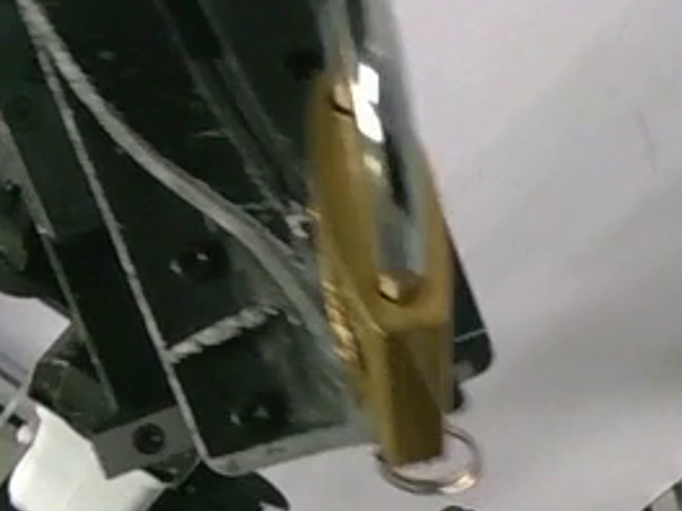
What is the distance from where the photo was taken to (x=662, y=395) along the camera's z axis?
75.6 cm

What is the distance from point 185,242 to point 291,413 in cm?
3.7

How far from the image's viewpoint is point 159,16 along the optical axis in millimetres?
214

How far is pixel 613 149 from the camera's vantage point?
0.69 m

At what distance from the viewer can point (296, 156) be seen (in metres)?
0.19

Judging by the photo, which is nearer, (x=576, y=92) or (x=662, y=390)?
(x=576, y=92)

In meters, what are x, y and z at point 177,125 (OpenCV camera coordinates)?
(-0.025, -0.021, 0.199)

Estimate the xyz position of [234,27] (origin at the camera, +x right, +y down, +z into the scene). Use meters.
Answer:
(-0.017, -0.039, 0.212)

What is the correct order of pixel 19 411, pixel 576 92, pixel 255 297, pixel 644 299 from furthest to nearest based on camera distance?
pixel 19 411 > pixel 644 299 > pixel 576 92 > pixel 255 297

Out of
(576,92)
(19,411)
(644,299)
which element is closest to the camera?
(576,92)

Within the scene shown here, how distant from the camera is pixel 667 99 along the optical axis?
2.222ft

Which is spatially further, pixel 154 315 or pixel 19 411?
pixel 19 411

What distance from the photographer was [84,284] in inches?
9.11

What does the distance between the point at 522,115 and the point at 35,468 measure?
1.134 ft

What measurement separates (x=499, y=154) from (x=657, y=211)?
108 millimetres

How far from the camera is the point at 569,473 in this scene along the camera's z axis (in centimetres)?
78.8

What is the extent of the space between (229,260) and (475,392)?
0.57 m

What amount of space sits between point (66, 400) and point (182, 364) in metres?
0.15

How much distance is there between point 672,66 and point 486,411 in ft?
0.88

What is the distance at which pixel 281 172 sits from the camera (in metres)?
0.19

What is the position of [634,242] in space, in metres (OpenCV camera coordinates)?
(0.188, -0.011, 0.714)

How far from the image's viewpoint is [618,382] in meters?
0.76
